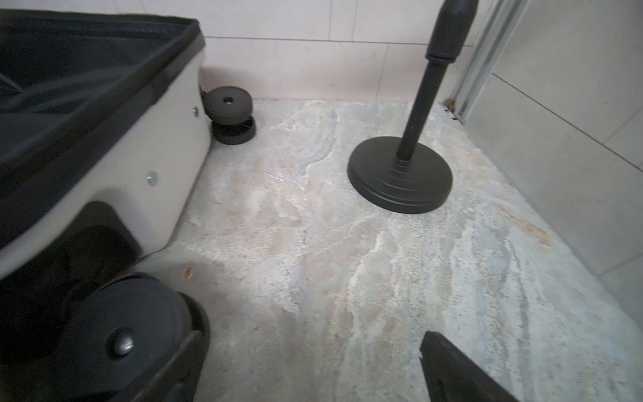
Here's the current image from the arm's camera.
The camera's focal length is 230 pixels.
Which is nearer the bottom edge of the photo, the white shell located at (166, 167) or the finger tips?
the finger tips

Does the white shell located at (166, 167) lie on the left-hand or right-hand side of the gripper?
left

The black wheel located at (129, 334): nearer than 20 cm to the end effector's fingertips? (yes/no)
yes

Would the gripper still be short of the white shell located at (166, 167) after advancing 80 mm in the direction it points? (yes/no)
yes

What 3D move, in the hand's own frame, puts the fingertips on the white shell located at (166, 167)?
left: 12.6 cm, up: 3.4 cm and forward: 12.3 cm

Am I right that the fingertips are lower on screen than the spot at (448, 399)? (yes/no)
no

